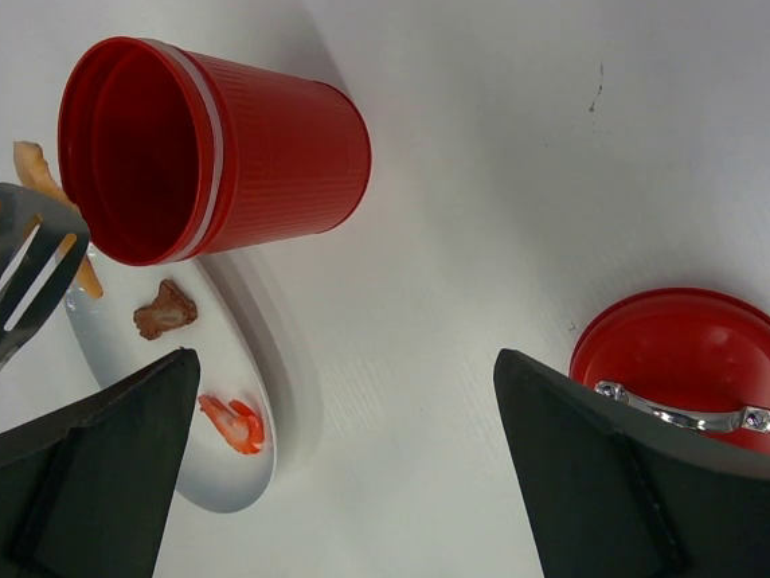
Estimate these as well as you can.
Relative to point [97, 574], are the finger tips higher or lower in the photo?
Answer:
higher
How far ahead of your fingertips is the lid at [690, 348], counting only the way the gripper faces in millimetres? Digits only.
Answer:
61
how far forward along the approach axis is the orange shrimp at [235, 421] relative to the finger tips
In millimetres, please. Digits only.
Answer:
121
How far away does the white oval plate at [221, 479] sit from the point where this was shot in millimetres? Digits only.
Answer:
461
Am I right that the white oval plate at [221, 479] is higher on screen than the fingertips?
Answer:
no
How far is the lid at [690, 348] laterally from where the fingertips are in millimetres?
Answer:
right: 167
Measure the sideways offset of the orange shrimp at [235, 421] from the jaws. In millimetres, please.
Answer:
left: 94
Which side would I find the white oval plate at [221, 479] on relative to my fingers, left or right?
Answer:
left
